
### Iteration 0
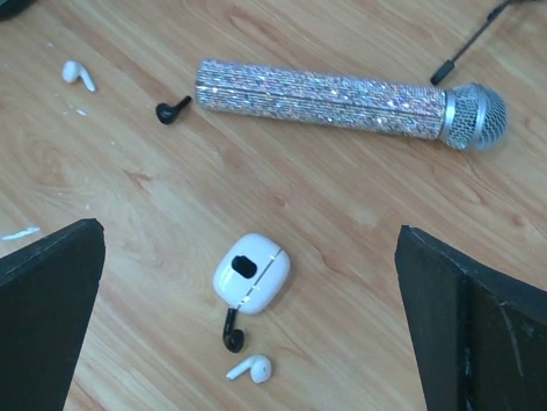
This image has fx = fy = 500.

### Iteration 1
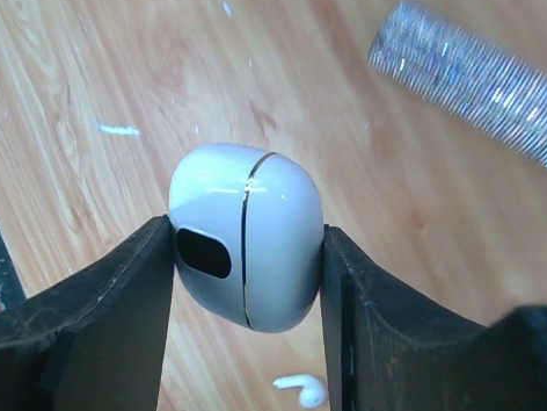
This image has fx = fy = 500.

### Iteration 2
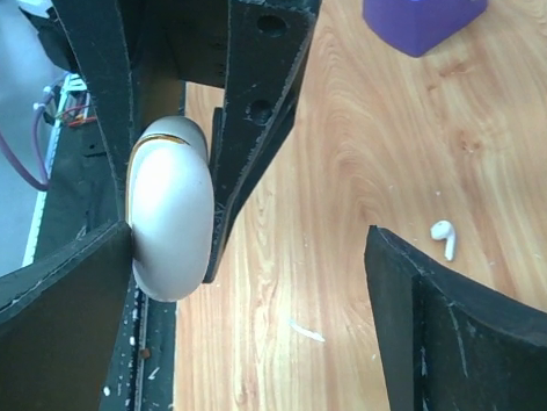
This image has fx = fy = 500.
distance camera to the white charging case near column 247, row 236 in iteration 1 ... 121 mm
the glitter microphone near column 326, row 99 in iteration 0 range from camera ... 361 mm
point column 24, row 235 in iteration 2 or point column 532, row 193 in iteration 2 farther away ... point column 24, row 235 in iteration 2
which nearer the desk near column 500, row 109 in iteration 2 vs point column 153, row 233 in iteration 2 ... point column 153, row 233 in iteration 2
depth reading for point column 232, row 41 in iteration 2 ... 126 mm
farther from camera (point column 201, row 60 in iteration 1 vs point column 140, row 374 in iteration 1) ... point column 201, row 60 in iteration 1
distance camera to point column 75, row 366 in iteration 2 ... 108 mm
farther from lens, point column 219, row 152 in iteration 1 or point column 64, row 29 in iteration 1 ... point column 64, row 29 in iteration 1
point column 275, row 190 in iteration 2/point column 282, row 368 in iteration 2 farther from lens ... point column 275, row 190 in iteration 2
